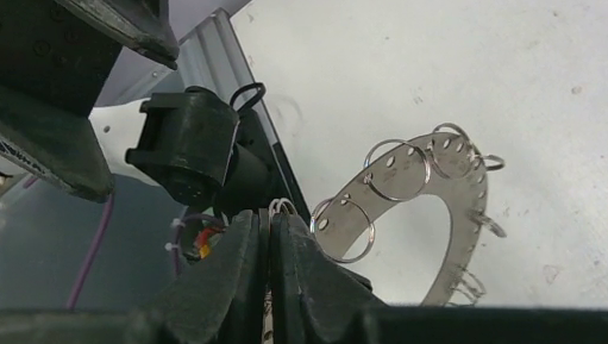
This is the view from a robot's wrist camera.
The image puts the spot at pixel <105, 254> at a depth of 61.8 centimeters.
The spot at pixel <194, 74> lies at roughly 66.5 centimeters from the camera.
Of the two, the spot at pixel <43, 118> and the spot at pixel <54, 163>, the one nearest the camera is the spot at pixel <54, 163>.
Measured in 3D, the distance from the spot at pixel <200, 80> to the spot at pixel <43, 118> is 49.3 centimeters.
Depth comparison of the spot at pixel <33, 17> and the spot at pixel <200, 80>: the farther is the spot at pixel <200, 80>.
